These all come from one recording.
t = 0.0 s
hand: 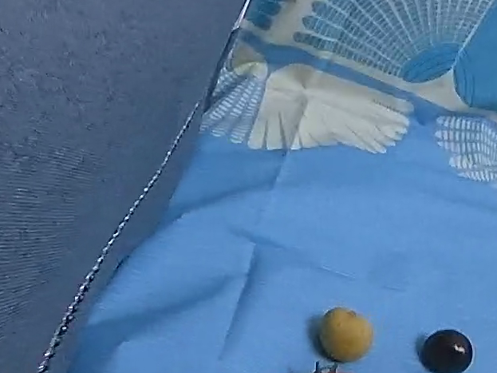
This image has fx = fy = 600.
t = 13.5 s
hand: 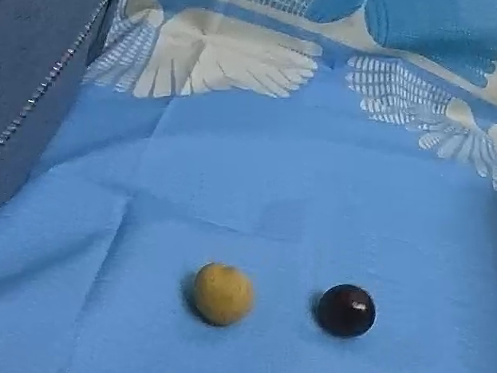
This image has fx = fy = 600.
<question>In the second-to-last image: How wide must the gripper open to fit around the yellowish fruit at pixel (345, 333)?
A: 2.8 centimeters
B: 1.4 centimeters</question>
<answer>A</answer>
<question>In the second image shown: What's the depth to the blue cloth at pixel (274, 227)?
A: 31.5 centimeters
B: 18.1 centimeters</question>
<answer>A</answer>
